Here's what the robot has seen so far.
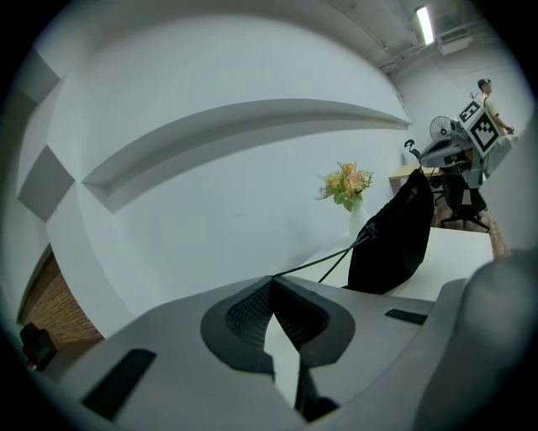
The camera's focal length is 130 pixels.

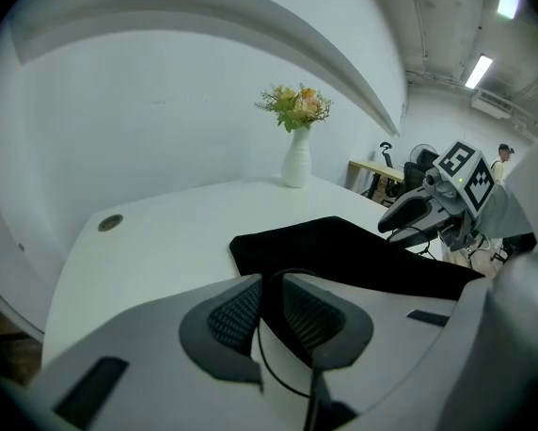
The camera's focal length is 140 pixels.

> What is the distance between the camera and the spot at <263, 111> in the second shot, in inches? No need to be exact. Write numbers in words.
twenty-three inches
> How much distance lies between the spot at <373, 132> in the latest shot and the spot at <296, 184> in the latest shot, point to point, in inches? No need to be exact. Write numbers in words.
eighty-four inches
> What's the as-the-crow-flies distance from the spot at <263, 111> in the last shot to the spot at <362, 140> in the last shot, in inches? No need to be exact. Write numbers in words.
sixty inches
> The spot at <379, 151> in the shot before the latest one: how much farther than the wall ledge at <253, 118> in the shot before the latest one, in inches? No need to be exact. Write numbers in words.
nineteen inches
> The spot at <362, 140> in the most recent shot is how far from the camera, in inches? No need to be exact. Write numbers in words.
fifty-six inches
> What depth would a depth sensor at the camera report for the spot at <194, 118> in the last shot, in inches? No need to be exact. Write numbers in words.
seventeen inches
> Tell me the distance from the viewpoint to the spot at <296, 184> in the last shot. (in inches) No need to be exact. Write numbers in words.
eighteen inches
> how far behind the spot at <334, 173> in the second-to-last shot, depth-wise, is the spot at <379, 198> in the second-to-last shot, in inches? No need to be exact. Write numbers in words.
ten inches
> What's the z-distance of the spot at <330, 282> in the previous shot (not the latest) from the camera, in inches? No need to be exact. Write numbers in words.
fourteen inches
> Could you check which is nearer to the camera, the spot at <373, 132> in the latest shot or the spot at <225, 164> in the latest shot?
the spot at <225, 164> in the latest shot
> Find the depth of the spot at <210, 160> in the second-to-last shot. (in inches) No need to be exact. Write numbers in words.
twenty-one inches
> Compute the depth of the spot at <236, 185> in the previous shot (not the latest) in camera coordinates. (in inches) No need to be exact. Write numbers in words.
twenty-three inches
